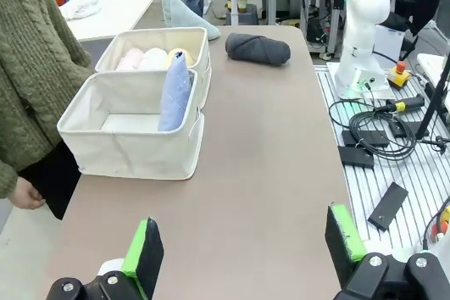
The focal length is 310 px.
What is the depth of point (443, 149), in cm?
74.2
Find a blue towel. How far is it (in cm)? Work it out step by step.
Pixel: (176, 90)
Edge pixels: (163, 89), (189, 95)
Apparent size = √((189 − 163)² + (95 − 89)²) = 27 px
Physical size ≈ 5.8 cm
Depth = focal length × physical size / apparent size = 310 × 5.8 / 27 = 66.6 cm
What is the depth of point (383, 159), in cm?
81.3
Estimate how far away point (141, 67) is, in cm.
86.1
